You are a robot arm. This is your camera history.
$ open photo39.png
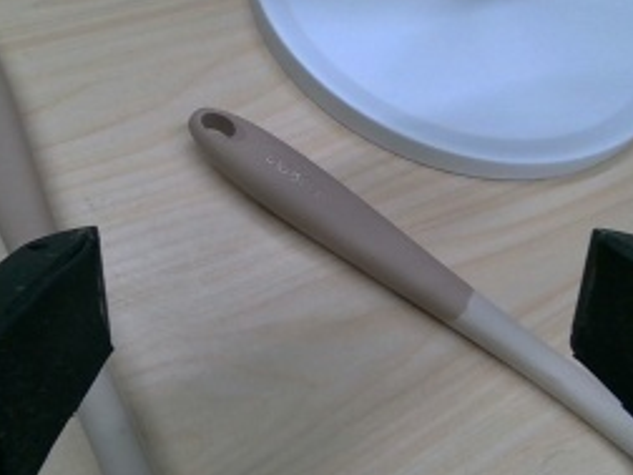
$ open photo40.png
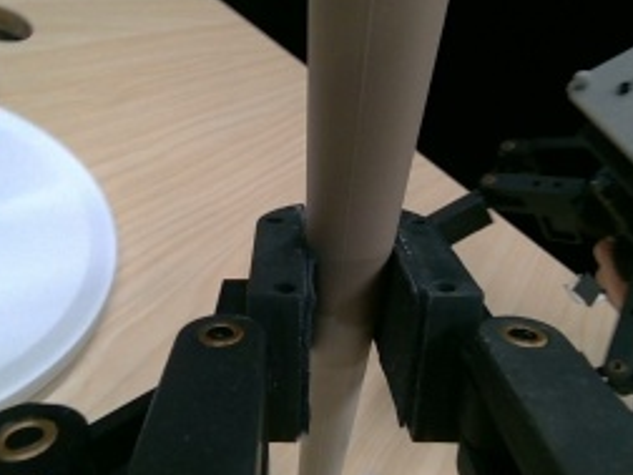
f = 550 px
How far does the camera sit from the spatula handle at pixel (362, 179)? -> Roughly 3.2 in.
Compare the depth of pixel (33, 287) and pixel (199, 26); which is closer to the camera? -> Pixel (33, 287).
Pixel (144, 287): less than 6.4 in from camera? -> No.
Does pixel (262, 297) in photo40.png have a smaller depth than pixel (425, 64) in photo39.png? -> Yes.
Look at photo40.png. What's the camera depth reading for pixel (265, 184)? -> Roughly 15.2 in.
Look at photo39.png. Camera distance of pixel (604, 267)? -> Roughly 3.6 in.
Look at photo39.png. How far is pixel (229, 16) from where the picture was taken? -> Roughly 9.5 in.
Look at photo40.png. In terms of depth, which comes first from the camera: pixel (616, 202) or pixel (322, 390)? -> Pixel (322, 390).
